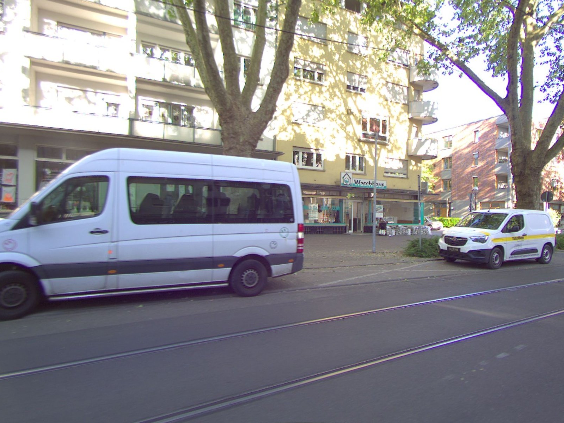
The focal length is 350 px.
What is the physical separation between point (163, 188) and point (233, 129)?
410 centimetres

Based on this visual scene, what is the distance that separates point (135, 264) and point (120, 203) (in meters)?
0.98

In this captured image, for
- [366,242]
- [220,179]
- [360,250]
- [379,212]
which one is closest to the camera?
[220,179]

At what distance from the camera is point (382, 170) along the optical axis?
3003cm

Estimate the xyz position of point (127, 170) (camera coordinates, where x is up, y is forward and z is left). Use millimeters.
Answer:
(656, 5885, 2530)

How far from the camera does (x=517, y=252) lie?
10.7m

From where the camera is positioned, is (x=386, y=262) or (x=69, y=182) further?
(x=386, y=262)

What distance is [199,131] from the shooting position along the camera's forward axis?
19125 mm

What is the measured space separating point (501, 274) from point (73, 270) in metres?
9.33

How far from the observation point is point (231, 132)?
9742mm

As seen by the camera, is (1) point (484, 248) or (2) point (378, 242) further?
(2) point (378, 242)

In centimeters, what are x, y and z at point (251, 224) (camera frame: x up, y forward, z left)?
(-23, 664, 58)

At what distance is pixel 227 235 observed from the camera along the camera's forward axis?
648 cm

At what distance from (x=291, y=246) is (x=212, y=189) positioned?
6.17 feet

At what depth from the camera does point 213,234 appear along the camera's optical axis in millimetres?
6380

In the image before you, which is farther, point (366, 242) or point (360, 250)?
point (366, 242)

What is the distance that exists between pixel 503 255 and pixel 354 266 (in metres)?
4.87

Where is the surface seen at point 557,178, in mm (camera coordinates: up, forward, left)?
(4319, 45078, -37549)

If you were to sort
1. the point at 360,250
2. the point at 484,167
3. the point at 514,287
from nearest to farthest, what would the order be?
the point at 514,287 < the point at 360,250 < the point at 484,167

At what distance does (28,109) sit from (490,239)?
1931cm

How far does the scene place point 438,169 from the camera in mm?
50051

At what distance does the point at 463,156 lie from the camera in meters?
46.3

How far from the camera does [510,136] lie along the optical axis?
583 inches
